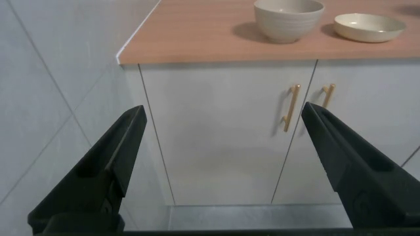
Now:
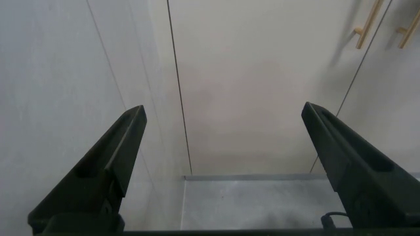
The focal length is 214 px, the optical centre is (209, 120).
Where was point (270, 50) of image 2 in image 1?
[222, 131]
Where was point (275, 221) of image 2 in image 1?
out of view
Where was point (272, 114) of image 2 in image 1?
[232, 166]
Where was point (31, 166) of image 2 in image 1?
out of view
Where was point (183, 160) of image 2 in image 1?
[167, 195]
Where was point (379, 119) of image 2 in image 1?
[317, 169]
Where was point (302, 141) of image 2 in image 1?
[259, 182]
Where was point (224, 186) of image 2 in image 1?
[203, 211]
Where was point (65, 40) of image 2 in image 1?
hidden
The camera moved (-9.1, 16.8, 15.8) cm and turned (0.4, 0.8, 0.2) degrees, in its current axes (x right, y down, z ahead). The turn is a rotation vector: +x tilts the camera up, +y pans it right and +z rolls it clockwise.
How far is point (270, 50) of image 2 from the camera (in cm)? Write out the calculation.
Same point in image 1: (222, 131)
Lens distortion: small
Without the rotation = (222, 131) rotated by (-0.4, -0.8, -0.2) degrees = (219, 132)
Parallax in y = 132 − 50 = 82 px
Pixels from centre = 132 − 120 = 12 px
Depth = (focal length × move down − pixels from centre × move ahead) ÷ parallax = (214 × 16.8 − 12 × 15.8) ÷ 82 = (3595.2 − 189.6) ÷ 82 = 3405.6 ÷ 82 = 41.5 cm
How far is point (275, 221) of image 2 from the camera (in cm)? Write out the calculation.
Same point in image 1: out of view, so can't triangulate
Depth ≈ 68.9 cm
